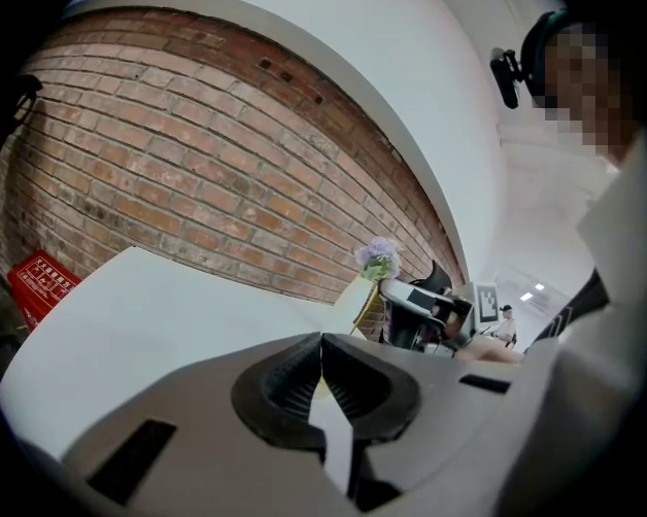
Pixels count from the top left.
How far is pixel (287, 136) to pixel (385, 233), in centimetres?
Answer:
55
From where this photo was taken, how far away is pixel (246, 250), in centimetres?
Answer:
45
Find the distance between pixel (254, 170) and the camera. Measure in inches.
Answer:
15
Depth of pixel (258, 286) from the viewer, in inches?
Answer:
20
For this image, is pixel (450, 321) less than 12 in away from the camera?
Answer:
Yes
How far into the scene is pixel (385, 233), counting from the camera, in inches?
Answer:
27
